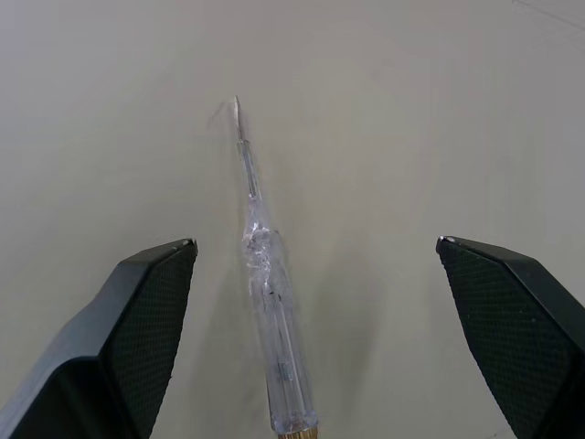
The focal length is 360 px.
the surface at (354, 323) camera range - 132 mm
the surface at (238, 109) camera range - 163 mm
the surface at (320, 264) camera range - 139 mm
